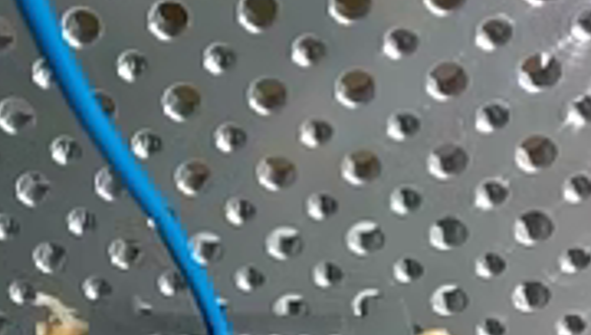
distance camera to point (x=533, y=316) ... 10.0 inches
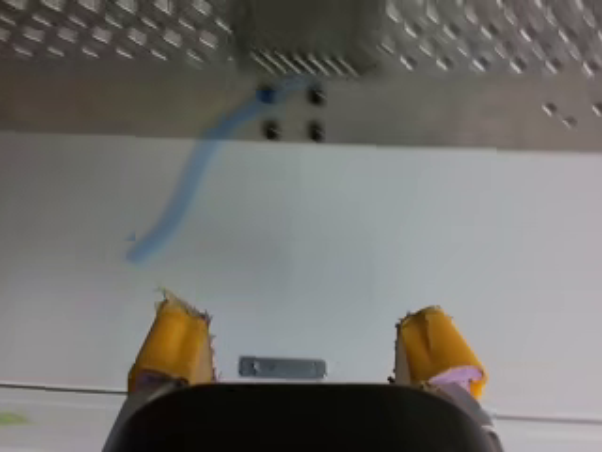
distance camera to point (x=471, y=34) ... 11.5 inches
